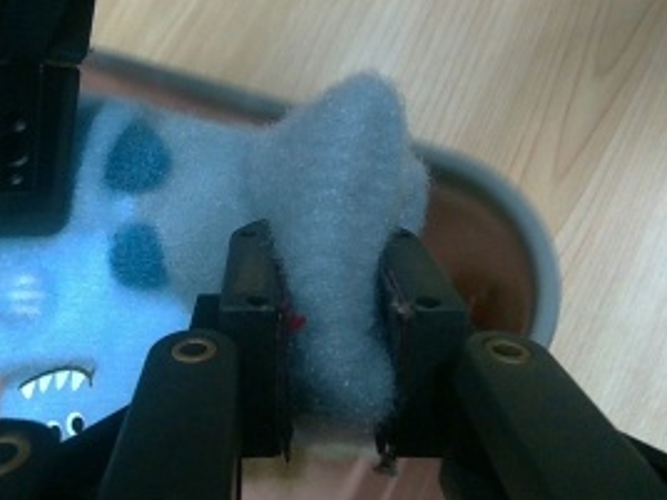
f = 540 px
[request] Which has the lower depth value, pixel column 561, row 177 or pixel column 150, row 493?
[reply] Pixel column 150, row 493 is nearer.
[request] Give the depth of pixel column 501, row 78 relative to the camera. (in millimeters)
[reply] Maybe 245 millimetres.
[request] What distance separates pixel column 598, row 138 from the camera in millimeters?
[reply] It's 228 millimetres away.
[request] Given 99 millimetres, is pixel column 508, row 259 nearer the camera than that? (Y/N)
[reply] N.
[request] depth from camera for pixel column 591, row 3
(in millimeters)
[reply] 247 millimetres.
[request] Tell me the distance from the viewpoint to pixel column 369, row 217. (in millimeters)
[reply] I'd say 92 millimetres.
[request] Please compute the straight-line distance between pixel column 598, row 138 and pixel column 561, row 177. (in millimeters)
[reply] About 22 millimetres.
